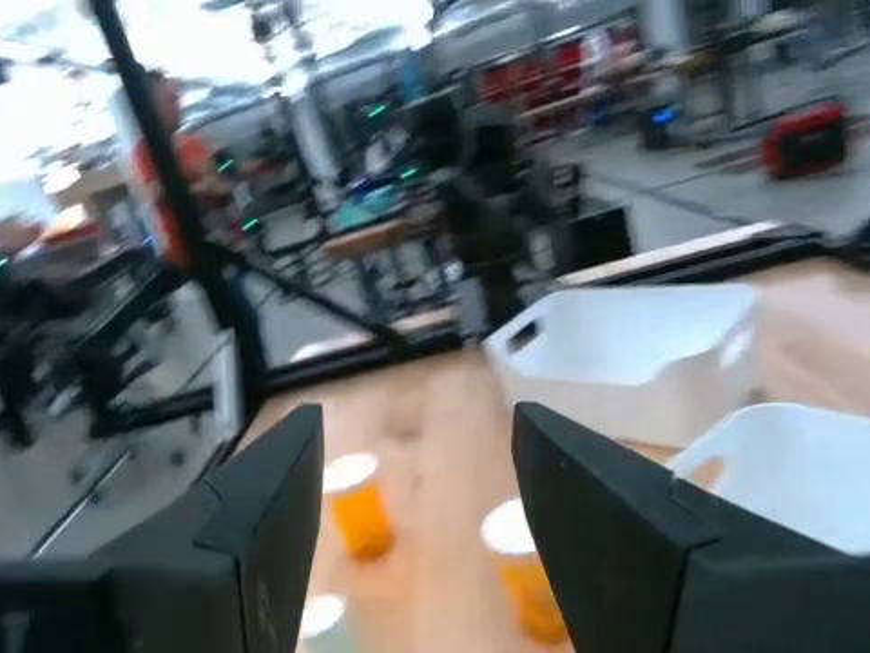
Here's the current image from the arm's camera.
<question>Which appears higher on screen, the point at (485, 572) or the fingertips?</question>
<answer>The fingertips are higher in the photo.</answer>
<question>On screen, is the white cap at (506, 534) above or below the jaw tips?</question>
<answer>The white cap at (506, 534) appears below the jaw tips in the picture.</answer>
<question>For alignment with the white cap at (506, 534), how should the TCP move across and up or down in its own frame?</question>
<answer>It's 0.062 meters right and 0.161 meters down in the gripper's frame.</answer>
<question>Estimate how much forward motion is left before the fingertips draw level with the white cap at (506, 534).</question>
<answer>0.163 meters along the approach axis.</answer>
